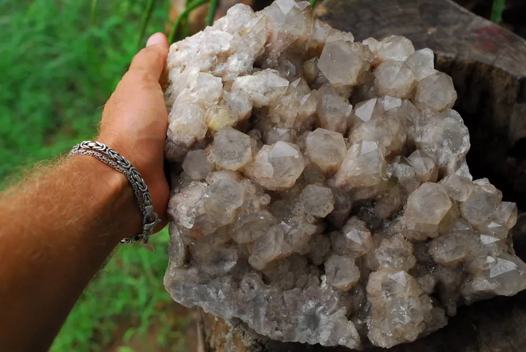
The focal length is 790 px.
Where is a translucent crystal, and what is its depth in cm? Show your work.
Location: (277, 166)
Edges: (250, 177), (301, 155)
Size in the image = √((301 - 250)² + (177 - 155)²) = 56 px
True size ≈ 3.4 cm
Depth = focal length × true size / size in the image = 790 × 3.4 / 56 = 48.0 cm
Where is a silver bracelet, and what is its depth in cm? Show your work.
Location: (133, 181)
Edges: (95, 141), (152, 249)
Size in the image = √((152 - 95)² + (249 - 141)²) = 122 px
True size ≈ 7.6 cm
Depth = focal length × true size / size in the image = 790 × 7.6 / 122 = 49.2 cm
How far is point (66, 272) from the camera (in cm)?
45.1
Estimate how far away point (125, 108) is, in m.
0.511
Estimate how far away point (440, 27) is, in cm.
61.3
